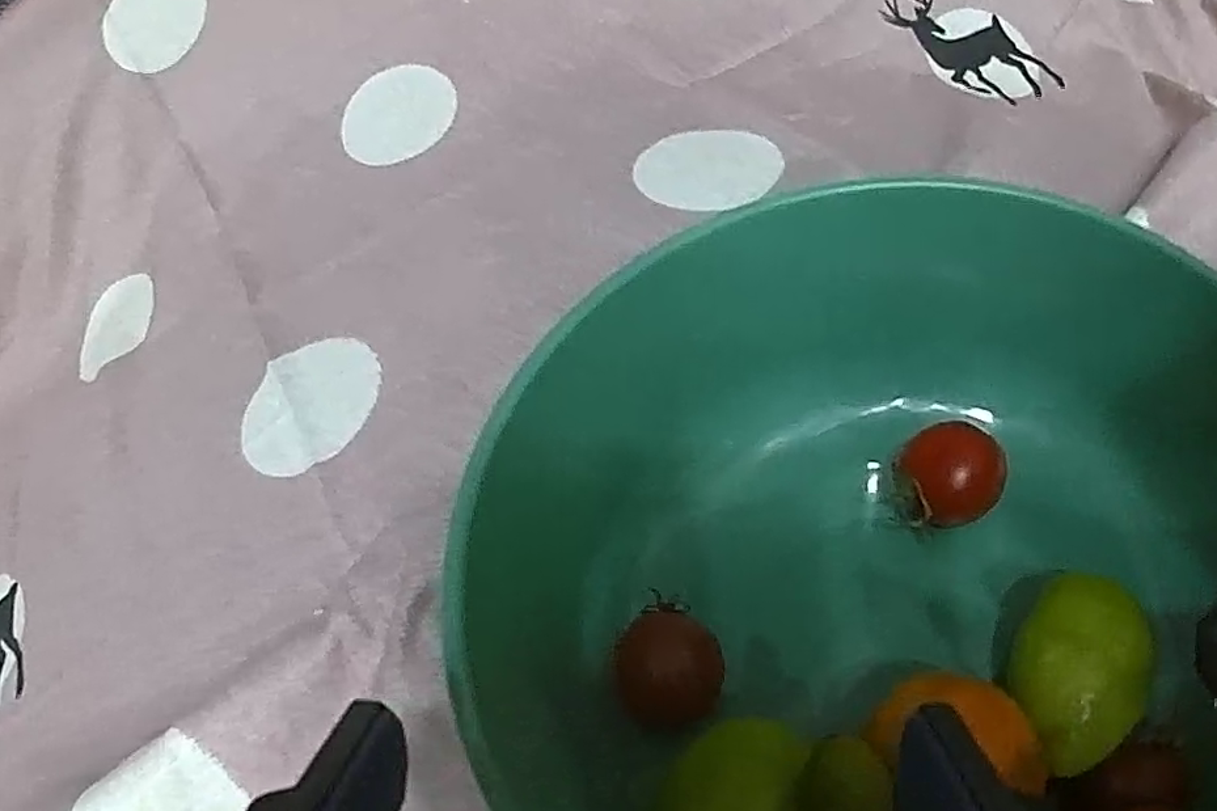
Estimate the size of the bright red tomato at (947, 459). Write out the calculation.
Real span ~ 2.9 cm
Edges: (932, 426), (975, 521)
Span in the image = sqrt((975 - 932)**2 + (521 - 426)**2) = 104 px
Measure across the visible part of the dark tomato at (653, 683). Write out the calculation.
Real span ~ 3.0 cm
Edges: (624, 713), (708, 629)
Span in the image = sqrt((708 - 624)**2 + (713 - 629)**2) = 119 px
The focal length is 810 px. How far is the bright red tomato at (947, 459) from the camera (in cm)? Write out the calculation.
Distance = focal length * real span / span in the image = 810 * 2.9 / 104 = 22.6 cm
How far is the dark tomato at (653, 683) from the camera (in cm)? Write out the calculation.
Distance = focal length * real span / span in the image = 810 * 3.0 / 119 = 20.4 cm
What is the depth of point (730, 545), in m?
0.226
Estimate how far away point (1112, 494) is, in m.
0.213
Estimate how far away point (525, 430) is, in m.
0.178
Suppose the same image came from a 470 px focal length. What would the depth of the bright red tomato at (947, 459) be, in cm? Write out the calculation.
Distance = focal length * real span / span in the image = 470 * 2.9 / 104 = 13.1 cm
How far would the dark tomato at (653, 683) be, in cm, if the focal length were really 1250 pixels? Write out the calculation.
Distance = focal length * real span / span in the image = 1250 * 3.0 / 119 = 31.5 cm
